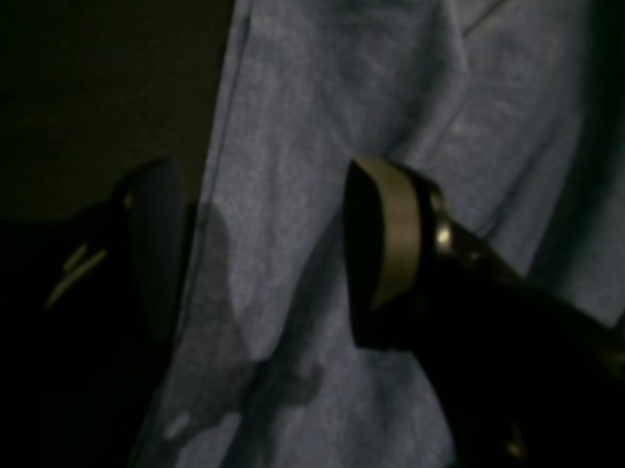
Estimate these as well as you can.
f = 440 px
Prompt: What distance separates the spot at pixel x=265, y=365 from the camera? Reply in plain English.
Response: 19.4 cm.

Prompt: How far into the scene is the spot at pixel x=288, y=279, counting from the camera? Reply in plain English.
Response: About 20.4 cm from the camera.

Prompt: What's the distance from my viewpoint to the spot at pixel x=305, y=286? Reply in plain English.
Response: I'd say 20.5 cm.

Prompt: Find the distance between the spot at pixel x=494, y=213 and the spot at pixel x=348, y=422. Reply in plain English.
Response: I'd say 13.2 cm.

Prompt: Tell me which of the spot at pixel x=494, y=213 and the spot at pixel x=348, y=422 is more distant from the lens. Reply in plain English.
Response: It would be the spot at pixel x=494, y=213.

